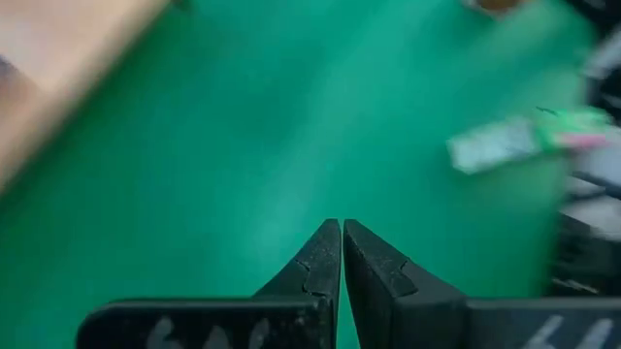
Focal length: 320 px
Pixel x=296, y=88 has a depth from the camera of 337 millimetres.
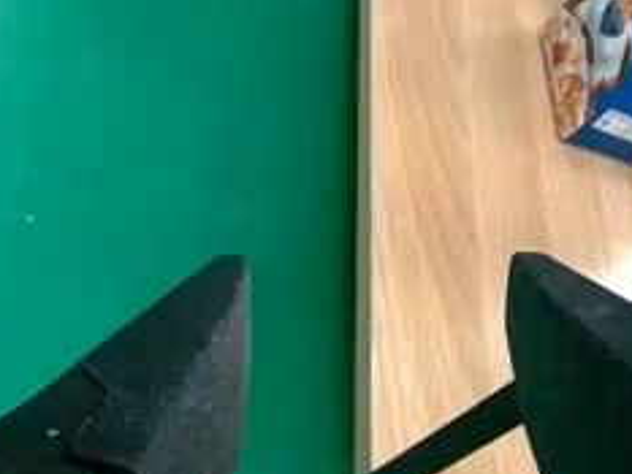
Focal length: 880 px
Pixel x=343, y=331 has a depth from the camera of 346 millimetres.
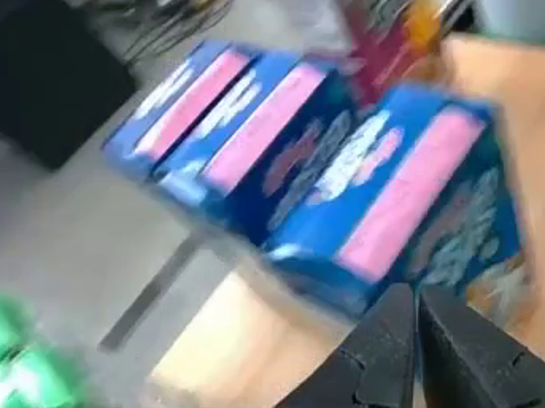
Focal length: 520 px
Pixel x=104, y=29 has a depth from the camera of 3066 millimetres.
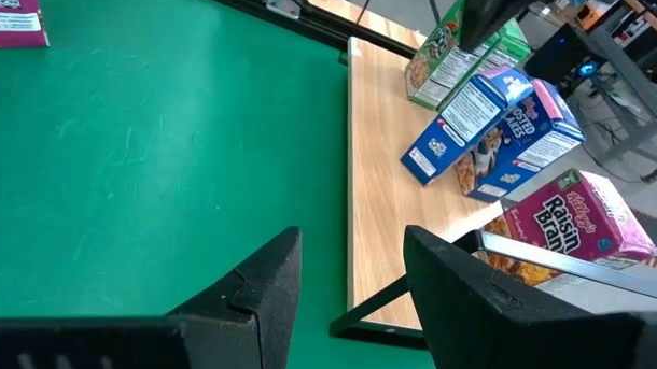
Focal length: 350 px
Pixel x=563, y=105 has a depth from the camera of 329 millimetres.
